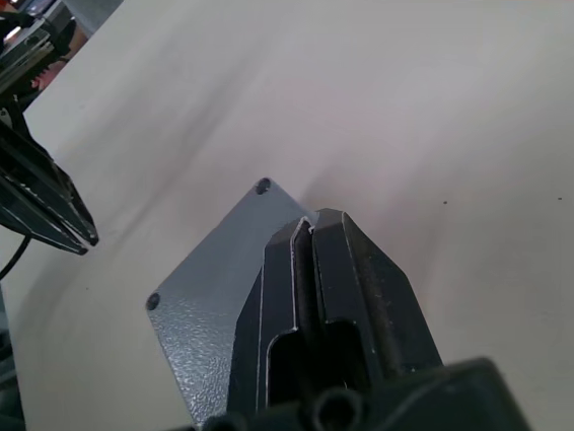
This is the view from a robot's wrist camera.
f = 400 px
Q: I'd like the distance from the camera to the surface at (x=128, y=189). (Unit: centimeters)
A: About 29.0 centimeters.
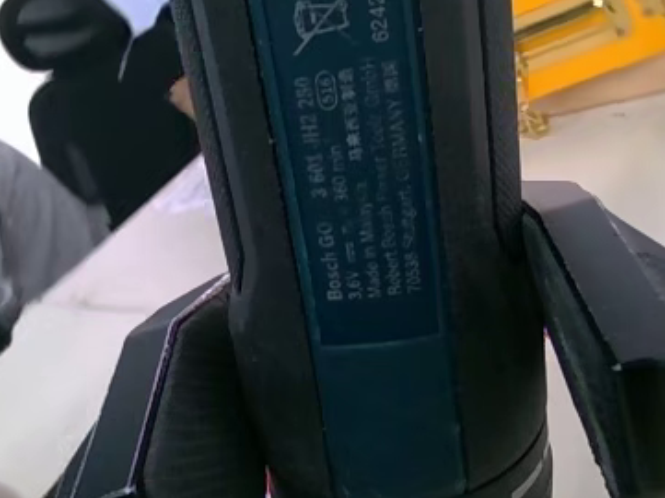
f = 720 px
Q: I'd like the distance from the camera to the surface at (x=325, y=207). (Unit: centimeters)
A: About 6.5 centimeters.
